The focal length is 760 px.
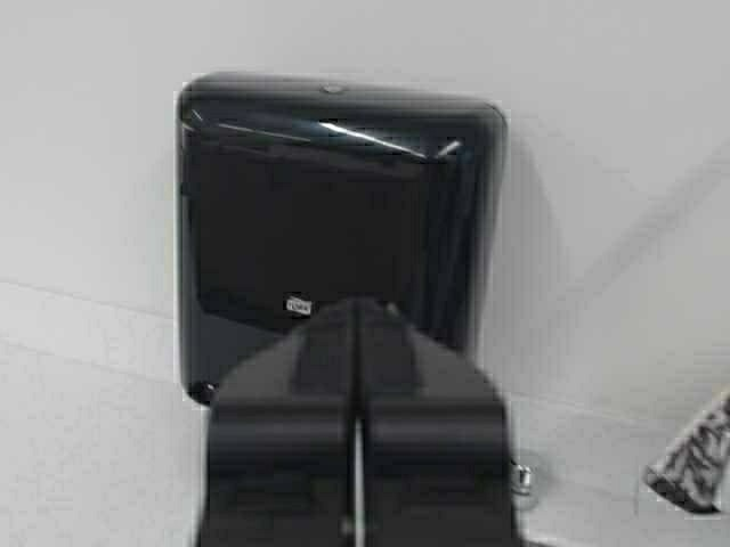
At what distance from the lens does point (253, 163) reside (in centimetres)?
65.8

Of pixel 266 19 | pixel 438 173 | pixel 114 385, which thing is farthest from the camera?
pixel 114 385

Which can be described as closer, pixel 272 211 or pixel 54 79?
pixel 272 211

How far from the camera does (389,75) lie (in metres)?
0.765

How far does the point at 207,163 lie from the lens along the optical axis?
673 millimetres

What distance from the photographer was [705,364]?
77.6 centimetres

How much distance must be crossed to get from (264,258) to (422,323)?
0.509ft

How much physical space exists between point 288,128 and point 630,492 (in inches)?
21.51

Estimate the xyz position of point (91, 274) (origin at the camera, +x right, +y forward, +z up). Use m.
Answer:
(-0.356, 0.981, 0.029)

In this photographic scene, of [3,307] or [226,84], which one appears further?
[3,307]

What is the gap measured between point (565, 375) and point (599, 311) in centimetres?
8.3

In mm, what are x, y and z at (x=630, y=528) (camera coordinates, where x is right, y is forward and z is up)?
(278, 799, -245)

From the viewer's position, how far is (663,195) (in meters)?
0.734

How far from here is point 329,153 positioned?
632 millimetres

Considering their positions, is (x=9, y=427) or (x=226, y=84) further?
(x=9, y=427)

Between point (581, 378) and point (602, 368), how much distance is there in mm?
26

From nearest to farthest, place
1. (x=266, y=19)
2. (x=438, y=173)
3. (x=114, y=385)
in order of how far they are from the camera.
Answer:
(x=438, y=173) < (x=266, y=19) < (x=114, y=385)

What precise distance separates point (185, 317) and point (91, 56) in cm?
33.6

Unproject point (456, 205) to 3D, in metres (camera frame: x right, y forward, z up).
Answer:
(0.076, 0.637, 0.077)

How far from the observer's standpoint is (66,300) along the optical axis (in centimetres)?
101.1

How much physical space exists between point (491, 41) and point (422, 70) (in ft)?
0.237

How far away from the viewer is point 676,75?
0.692 m

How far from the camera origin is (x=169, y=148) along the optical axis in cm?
87.3
